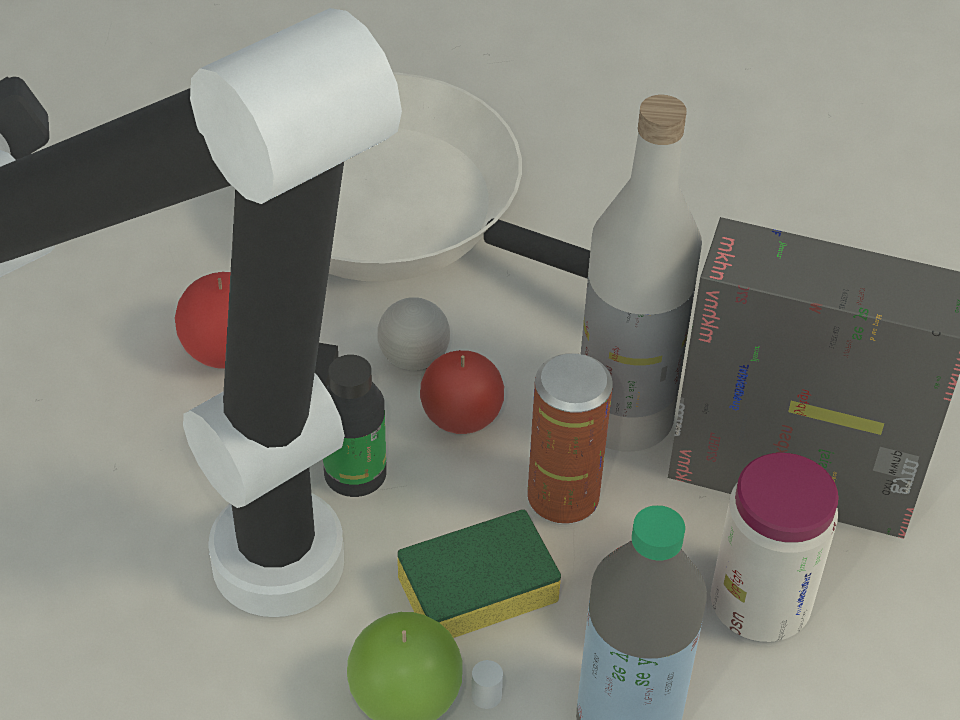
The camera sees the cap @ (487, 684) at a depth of 1.14 meters.
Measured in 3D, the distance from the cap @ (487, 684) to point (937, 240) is 0.60 meters.
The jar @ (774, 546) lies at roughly 1.12 meters from the camera.
